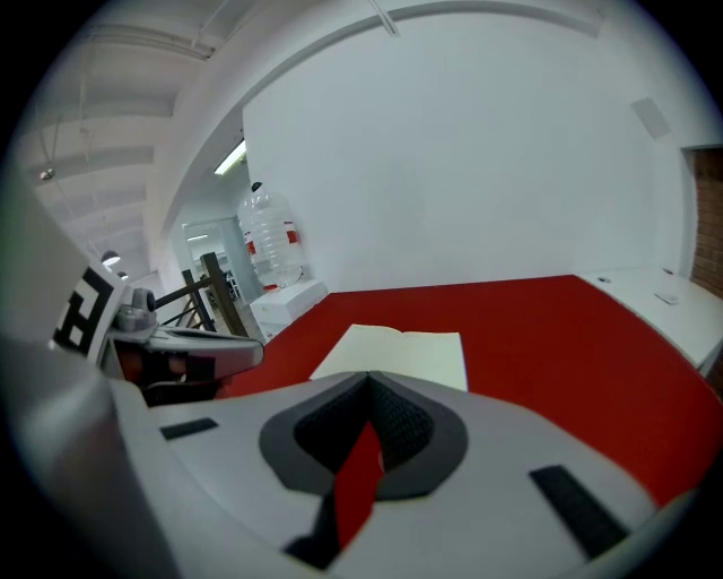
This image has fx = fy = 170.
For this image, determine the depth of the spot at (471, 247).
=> 23.6 inches.
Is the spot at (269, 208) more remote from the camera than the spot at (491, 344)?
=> Yep.
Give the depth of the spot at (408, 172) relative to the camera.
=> 23.0 inches.
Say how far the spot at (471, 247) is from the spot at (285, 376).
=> 30.1 inches.
